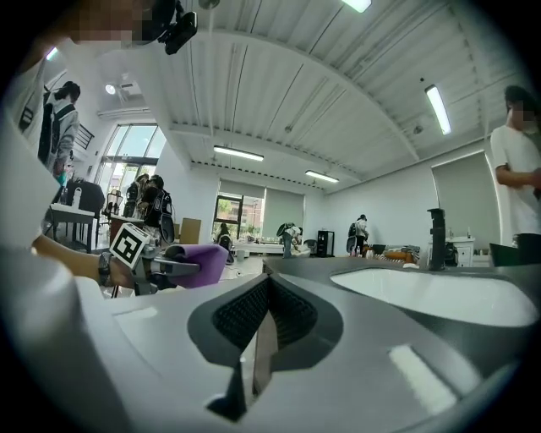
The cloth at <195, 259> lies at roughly 25 centimetres from the camera.
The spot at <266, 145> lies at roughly 280 centimetres from the camera.
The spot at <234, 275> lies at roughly 217 centimetres from the camera.
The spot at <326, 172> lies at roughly 392 centimetres from the camera.
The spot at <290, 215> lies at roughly 514 centimetres from the camera.
